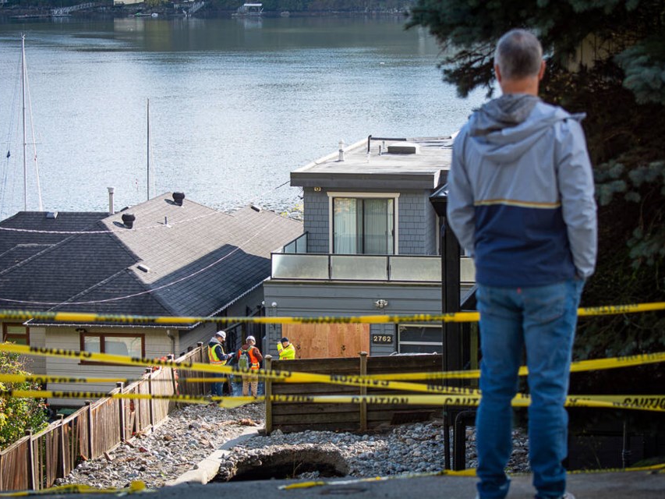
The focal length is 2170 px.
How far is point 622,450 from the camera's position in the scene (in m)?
19.5

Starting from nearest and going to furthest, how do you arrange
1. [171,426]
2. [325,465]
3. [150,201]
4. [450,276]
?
[450,276] → [325,465] → [171,426] → [150,201]

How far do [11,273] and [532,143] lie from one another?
57.7m

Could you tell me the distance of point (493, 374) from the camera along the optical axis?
9982 mm

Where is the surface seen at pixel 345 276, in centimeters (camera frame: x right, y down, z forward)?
(32, 65, 5259)

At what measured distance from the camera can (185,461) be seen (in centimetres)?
3563

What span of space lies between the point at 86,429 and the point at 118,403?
2344mm

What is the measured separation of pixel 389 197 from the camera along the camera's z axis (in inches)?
2169

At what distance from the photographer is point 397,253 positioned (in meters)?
55.6

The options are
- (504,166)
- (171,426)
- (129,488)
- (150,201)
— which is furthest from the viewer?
(150,201)

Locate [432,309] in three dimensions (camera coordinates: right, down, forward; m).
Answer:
(2.39, 1.45, 51.99)

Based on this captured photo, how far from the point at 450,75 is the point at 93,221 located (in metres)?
56.8

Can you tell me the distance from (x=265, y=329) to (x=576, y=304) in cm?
4880

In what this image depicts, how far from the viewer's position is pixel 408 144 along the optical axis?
62713 mm

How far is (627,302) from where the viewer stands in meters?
16.1

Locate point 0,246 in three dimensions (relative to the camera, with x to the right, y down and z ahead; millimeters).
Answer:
(-11221, -92, 73281)

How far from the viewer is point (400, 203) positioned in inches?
2173

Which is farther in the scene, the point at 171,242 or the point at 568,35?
the point at 171,242

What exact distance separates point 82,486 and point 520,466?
43.5 feet

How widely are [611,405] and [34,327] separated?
45.4 metres

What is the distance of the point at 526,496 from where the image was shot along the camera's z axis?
11.3m

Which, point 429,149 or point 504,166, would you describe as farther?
point 429,149

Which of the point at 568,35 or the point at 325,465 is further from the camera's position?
the point at 325,465
